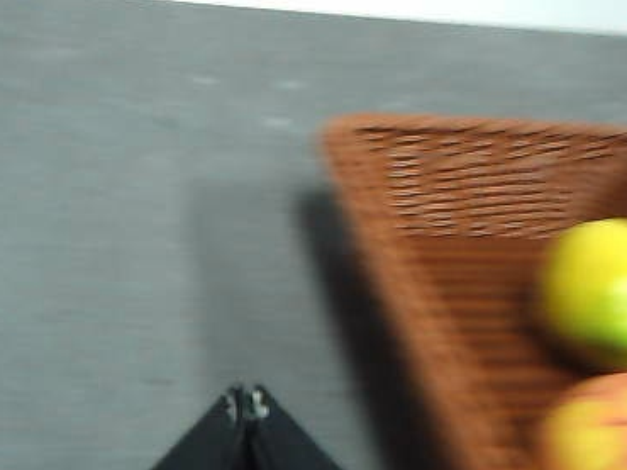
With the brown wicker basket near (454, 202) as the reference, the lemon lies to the right in the picture.
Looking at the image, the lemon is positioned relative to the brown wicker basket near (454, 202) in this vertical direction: down.
